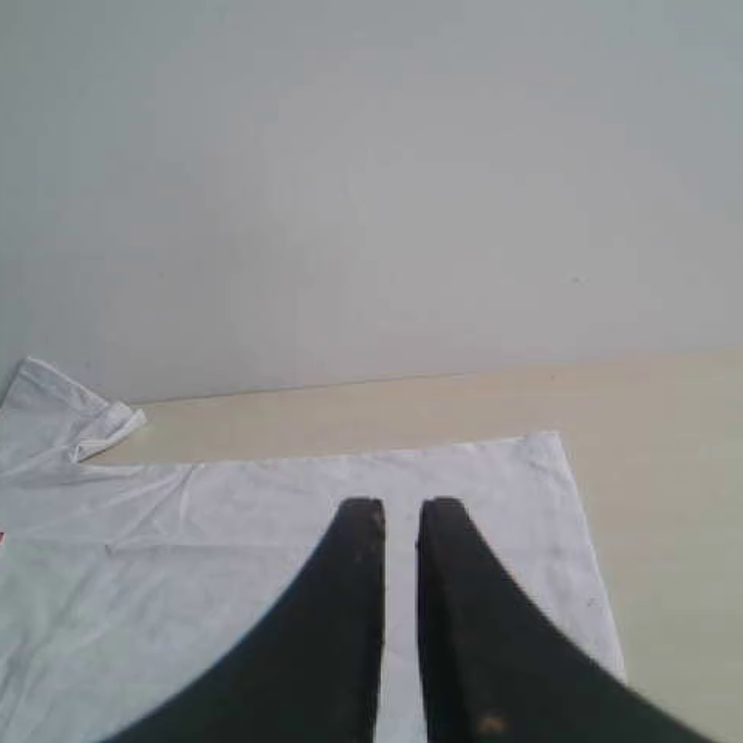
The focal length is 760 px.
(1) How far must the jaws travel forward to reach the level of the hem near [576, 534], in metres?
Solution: 0.292 metres or so.
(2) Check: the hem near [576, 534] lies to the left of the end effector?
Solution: No.
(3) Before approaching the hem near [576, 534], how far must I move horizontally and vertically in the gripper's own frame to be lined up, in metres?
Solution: Move 0.111 metres to the right and 0.199 metres down.
